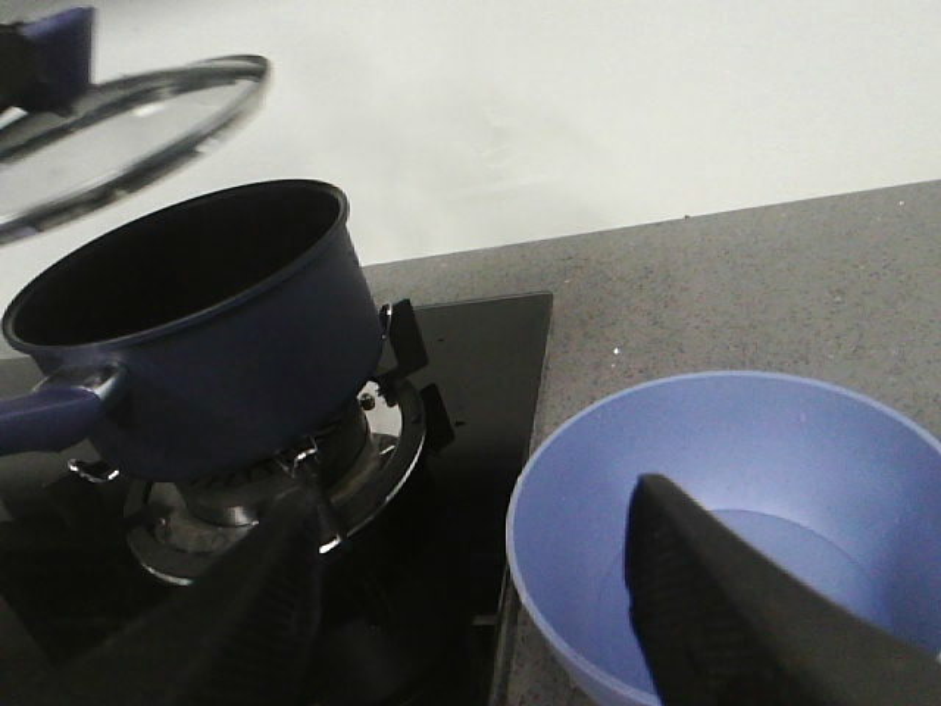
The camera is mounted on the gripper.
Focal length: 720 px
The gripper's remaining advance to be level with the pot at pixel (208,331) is 7.4 in.
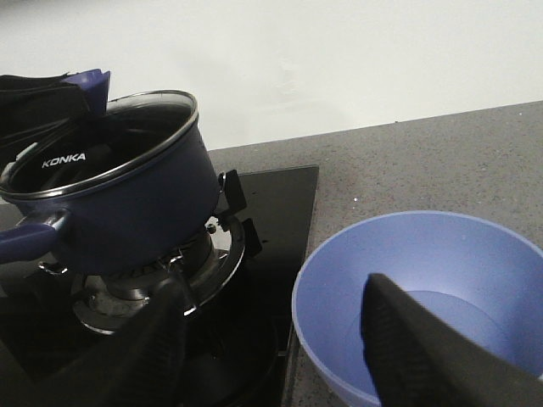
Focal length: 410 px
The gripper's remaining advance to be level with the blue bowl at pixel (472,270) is 5.9 in.
